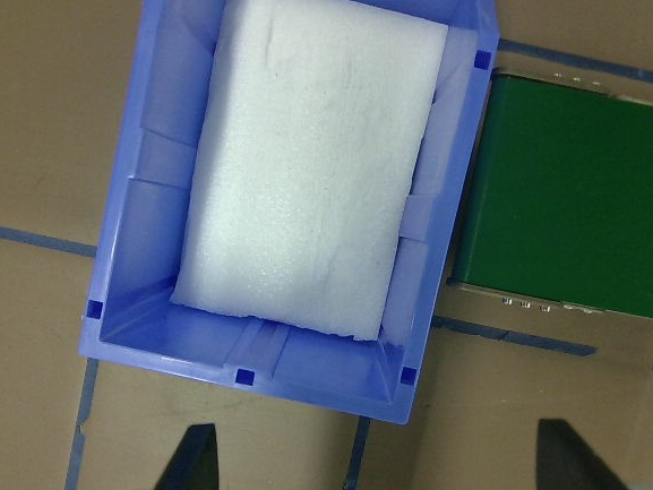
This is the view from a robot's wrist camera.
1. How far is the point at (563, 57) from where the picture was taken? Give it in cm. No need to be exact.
It's roughly 43 cm from the lens.
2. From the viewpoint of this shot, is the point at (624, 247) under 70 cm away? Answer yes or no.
yes
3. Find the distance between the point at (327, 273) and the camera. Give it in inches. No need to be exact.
Approximately 16 in.
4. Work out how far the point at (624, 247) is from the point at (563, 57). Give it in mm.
Best guess: 171 mm.
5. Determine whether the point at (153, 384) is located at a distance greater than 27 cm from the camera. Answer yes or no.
yes
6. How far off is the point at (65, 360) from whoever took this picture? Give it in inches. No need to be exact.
Looks like 18 in.
